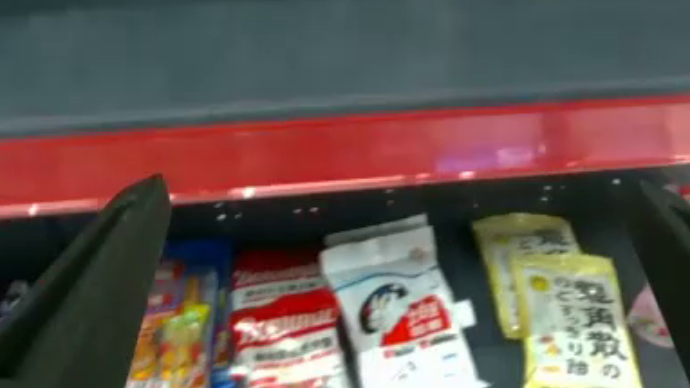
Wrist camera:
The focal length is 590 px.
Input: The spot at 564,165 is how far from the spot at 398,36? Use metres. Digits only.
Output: 0.132
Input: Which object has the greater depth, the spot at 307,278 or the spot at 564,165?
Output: spot at 307,278
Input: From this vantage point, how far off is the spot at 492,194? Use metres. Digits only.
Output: 0.803
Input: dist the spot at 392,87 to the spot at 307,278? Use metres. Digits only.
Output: 0.423
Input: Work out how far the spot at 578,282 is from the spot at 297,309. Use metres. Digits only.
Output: 0.349
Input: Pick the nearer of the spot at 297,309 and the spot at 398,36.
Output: spot at 398,36
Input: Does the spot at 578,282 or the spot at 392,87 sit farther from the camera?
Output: spot at 578,282
